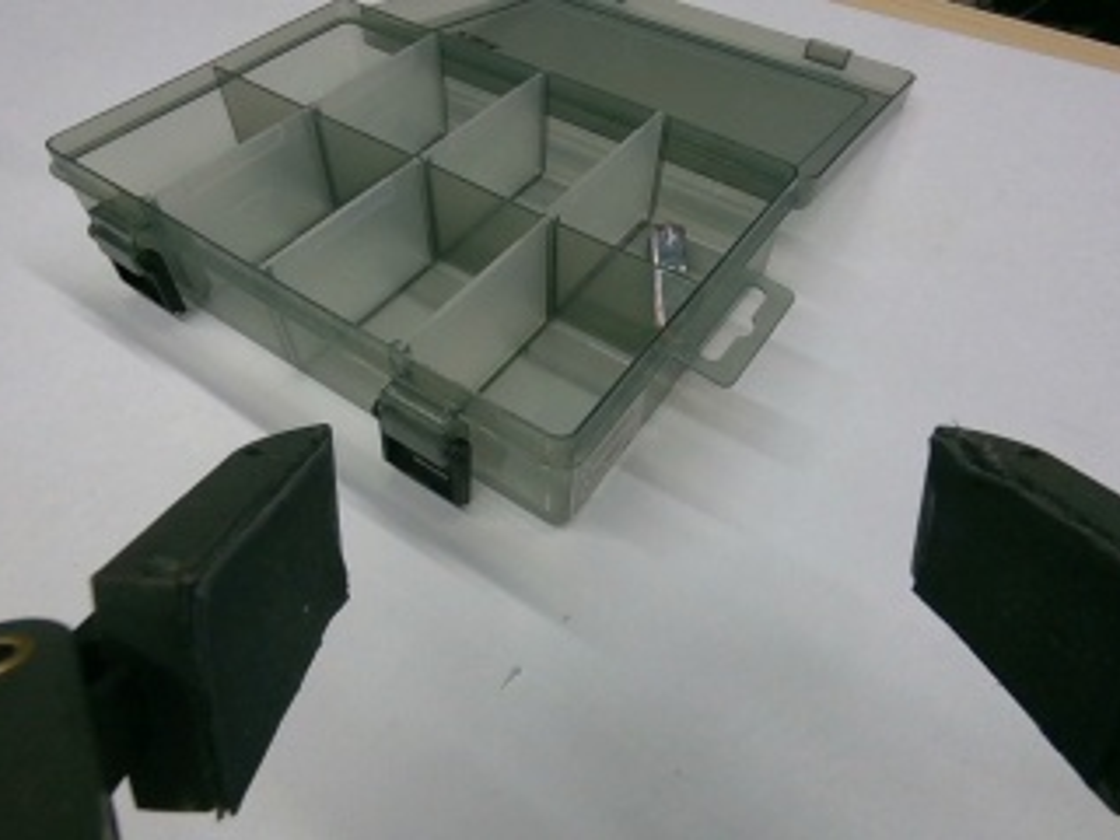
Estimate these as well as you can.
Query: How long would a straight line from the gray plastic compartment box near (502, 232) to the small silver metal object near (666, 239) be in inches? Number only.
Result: 2.6
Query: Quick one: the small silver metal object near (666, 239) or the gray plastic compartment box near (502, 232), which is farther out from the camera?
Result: small silver metal object
